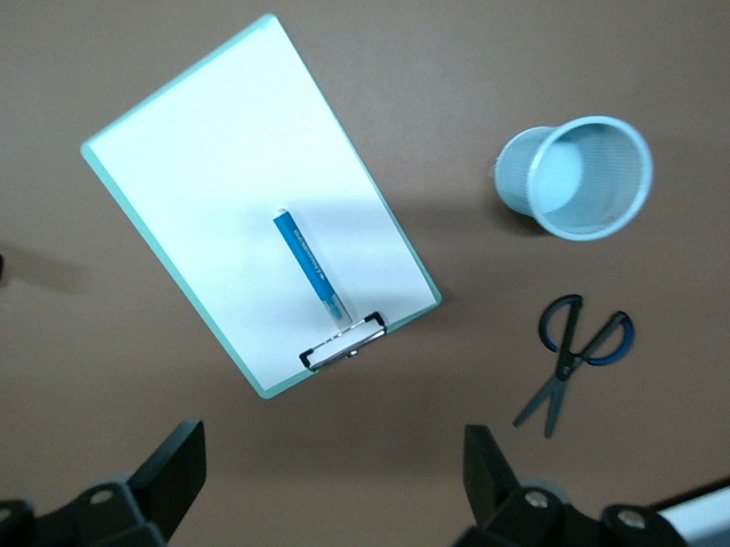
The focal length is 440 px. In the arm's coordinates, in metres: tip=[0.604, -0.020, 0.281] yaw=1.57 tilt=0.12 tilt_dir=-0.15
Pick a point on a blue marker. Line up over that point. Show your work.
Blue marker: at (285, 222)
Spot straight below the gripper: (358, 270)
Offset right in the picture ≈ -0.068 m
Offset up in the picture ≈ 0.049 m
Picture right, in the arm's axes = (cos(yaw), sin(yaw)) = (cos(1.57), sin(1.57)) = (0.001, 1.000)
Picture up, in the arm's axes = (-sin(yaw), cos(yaw)) = (-1.000, 0.001)
Move = offset right × picture right + offset up × picture up = -0.068 × (0.001, 1.000) + 0.049 × (-1.000, 0.001) = (-0.049, -0.068) m
New position = tip + move = (0.604, -0.020) + (-0.049, -0.068) = (0.555, -0.088) m
Length of the move = √((-0.049)² + (-0.068)²) = 0.084 m
Already lined up (within 0.02 m)? 0.084 ≥ 0.02, so no
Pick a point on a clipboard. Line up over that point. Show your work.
Clipboard: at (240, 141)
Spot straight below the gripper: (358, 270)
Offset right in the picture ≈ -0.109 m
Offset up in the picture ≈ 0.124 m
Picture right, in the arm's axes = (cos(yaw), sin(yaw)) = (cos(1.57), sin(1.57)) = (0.001, 1.000)
Picture up, in the arm's axes = (-sin(yaw), cos(yaw)) = (-1.000, 0.001)
Move = offset right × picture right + offset up × picture up = -0.109 × (0.001, 1.000) + 0.124 × (-1.000, 0.001) = (-0.124, -0.109) m
New position = tip + move = (0.604, -0.020) + (-0.124, -0.109) = (0.480, -0.129) m
Length of the move = √((-0.124)² + (-0.109)²) = 0.165 m
Already lined up (within 0.02 m)? 0.165 ≥ 0.02, so no
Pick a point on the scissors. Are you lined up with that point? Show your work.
Scissors: at (568, 361)
Spot straight below the gripper: (358, 270)
Offset right in the picture ≈ 0.217 m
Offset up in the picture ≈ -0.099 m
Picture right, in the arm's axes = (cos(yaw), sin(yaw)) = (cos(1.57), sin(1.57)) = (0.001, 1.000)
Picture up, in the arm's axes = (-sin(yaw), cos(yaw)) = (-1.000, 0.001)
Move = offset right × picture right + offset up × picture up = 0.217 × (0.001, 1.000) + (-0.099) × (-1.000, 0.001) = (0.099, 0.217) m
New position = tip + move = (0.604, -0.020) + (0.099, 0.217) = (0.703, 0.197) m
Length of the move = √(0.099² + 0.217²) = 0.239 m
Lined up (within 0.02 m)? 0.239 ≥ 0.02, so no
